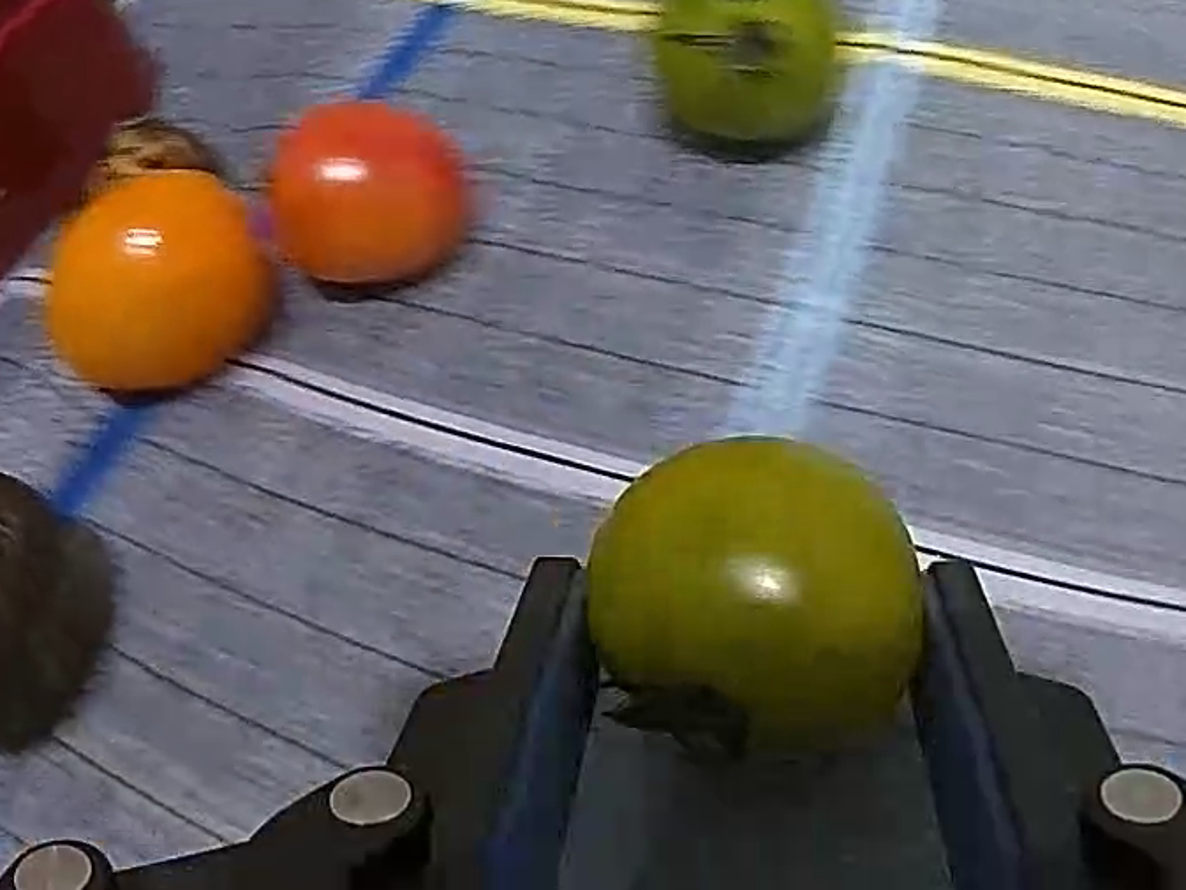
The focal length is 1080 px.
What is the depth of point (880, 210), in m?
0.19
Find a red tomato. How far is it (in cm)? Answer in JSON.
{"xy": [365, 194], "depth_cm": 16.6}
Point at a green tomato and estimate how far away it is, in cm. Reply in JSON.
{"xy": [753, 594], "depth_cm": 10.0}
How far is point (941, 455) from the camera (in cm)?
15.7
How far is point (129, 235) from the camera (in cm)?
15.2
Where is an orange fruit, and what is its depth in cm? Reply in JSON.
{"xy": [159, 282], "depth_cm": 15.1}
